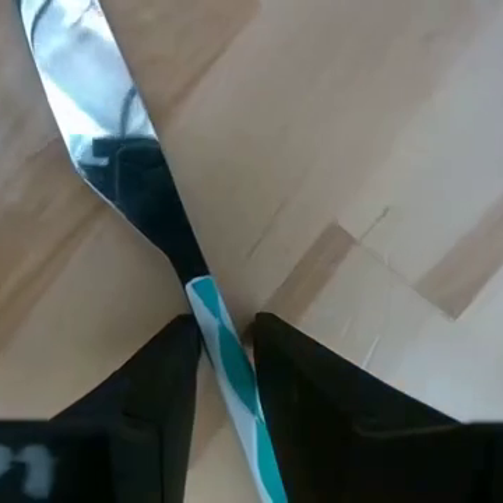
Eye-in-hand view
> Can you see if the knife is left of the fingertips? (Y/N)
Y
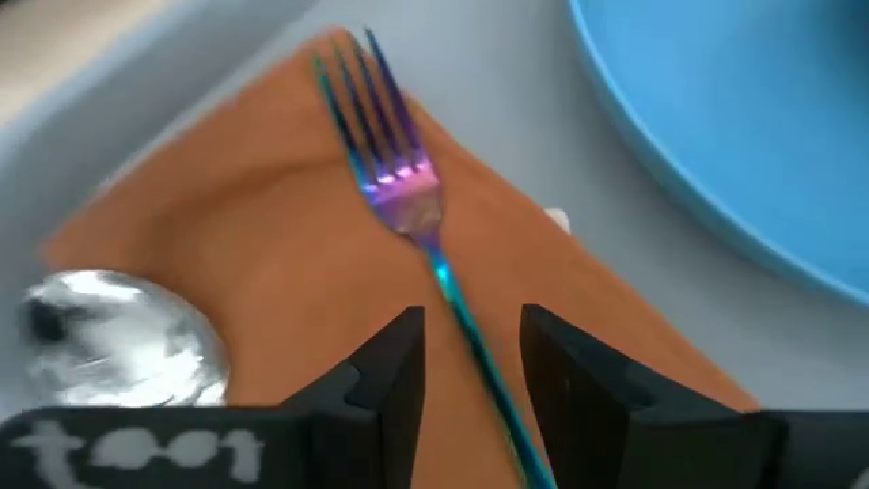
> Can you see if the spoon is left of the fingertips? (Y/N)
Y
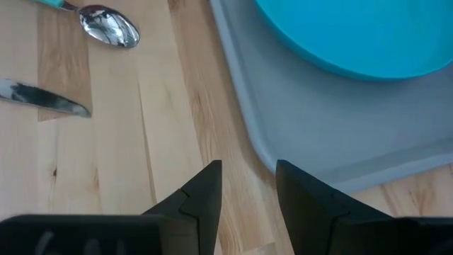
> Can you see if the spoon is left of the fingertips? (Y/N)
Y
